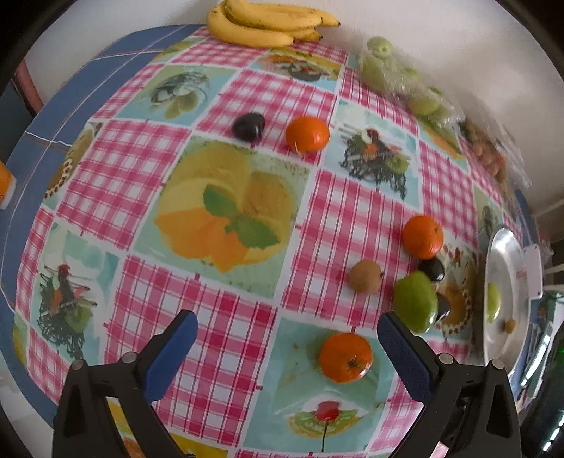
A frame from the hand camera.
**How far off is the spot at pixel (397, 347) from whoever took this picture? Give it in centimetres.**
8.2

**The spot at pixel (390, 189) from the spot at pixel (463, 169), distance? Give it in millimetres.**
192

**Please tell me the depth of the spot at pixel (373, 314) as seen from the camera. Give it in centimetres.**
16.2

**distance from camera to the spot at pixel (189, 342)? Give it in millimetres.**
91

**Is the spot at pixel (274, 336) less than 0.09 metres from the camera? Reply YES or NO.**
NO

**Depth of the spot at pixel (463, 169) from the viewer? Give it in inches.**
9.4

